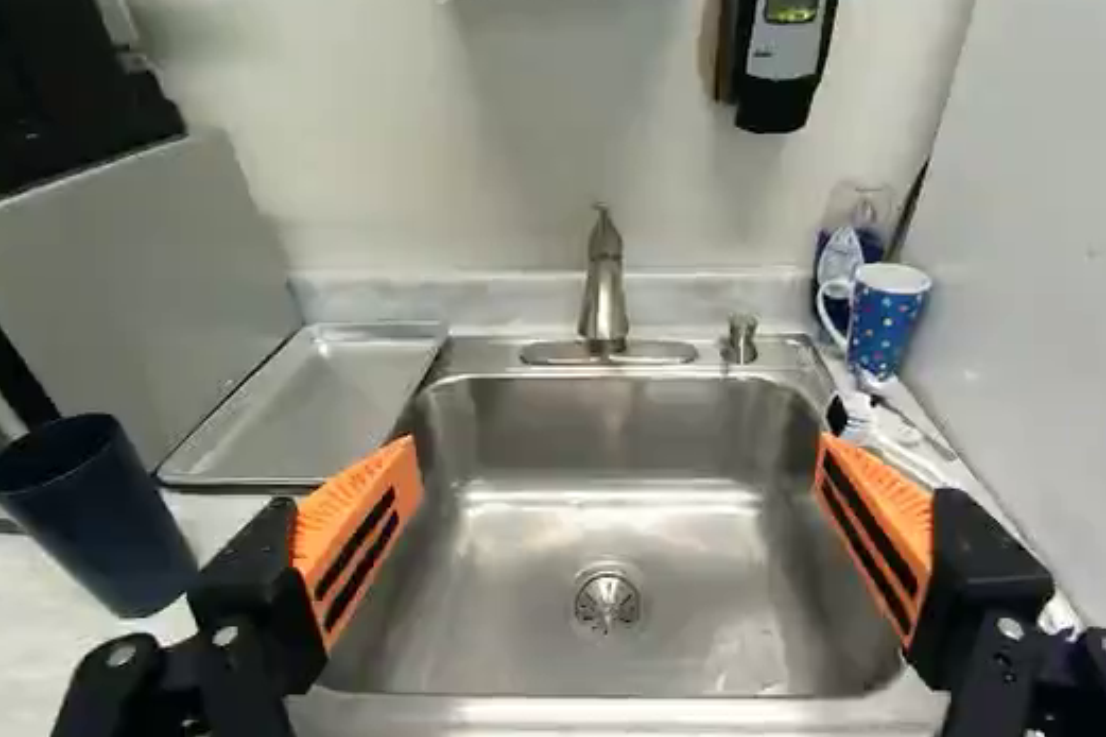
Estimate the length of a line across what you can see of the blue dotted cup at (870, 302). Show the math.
True size ≈ 12.7 cm
Edge pixels: (847, 359), (886, 264)
Apparent size = sqrt((886 - 847)^2 + (359 - 264)^2) = 103 px
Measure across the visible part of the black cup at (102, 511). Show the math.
True size ≈ 8.6 cm
Edge pixels: (56, 558), (144, 470)
Apparent size = sqrt((144 - 56)^2 + (558 - 470)^2) = 124 px
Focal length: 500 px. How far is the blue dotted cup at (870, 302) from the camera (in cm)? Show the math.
Depth = focal length * true size / apparent size = 500 * 12.7 / 103 = 61.7 cm
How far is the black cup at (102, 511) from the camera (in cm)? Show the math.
Depth = focal length * true size / apparent size = 500 * 8.6 / 124 = 34.7 cm
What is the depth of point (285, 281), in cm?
70.7
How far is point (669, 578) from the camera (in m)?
0.633
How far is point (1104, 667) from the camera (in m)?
0.093
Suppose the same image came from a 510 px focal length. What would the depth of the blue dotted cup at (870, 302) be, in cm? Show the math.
Depth = focal length * true size / apparent size = 510 * 12.7 / 103 = 62.9 cm
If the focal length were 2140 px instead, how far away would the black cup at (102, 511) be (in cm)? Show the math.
Depth = focal length * true size / apparent size = 2140 * 8.6 / 124 = 148.4 cm
